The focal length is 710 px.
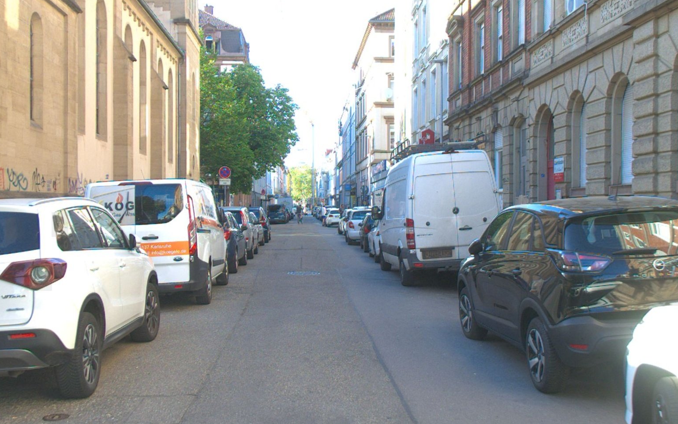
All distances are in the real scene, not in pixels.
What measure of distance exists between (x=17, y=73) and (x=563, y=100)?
39.8 feet

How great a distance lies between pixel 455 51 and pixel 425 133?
4.46 metres

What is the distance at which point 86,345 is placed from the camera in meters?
5.64

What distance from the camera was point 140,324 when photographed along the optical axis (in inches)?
304

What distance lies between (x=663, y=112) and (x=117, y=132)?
58.8ft

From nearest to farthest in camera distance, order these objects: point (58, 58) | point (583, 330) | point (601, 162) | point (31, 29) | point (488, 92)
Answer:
1. point (583, 330)
2. point (601, 162)
3. point (31, 29)
4. point (58, 58)
5. point (488, 92)

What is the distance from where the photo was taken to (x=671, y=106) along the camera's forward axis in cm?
1151

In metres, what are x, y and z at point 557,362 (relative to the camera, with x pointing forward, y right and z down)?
(6.07, 1.84, 1.21)

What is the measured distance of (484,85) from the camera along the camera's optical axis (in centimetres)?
2364

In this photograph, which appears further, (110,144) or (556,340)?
(110,144)

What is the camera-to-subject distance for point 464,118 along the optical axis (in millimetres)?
26242

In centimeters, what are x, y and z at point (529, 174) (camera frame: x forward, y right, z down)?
(1909, 507, -96)

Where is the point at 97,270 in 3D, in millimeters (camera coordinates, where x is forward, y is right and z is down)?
(6062, -2075, 477)

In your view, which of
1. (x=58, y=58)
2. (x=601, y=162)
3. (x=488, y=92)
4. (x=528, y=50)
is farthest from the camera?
(x=488, y=92)

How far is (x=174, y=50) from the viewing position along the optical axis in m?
34.3

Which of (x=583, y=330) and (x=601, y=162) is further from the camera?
(x=601, y=162)

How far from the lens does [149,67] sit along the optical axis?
97.9ft

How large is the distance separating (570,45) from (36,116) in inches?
485

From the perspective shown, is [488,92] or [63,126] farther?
[488,92]

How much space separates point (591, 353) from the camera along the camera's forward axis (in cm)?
566

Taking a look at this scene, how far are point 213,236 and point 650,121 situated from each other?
753 cm

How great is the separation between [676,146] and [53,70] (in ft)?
44.9

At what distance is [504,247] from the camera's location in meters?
7.45
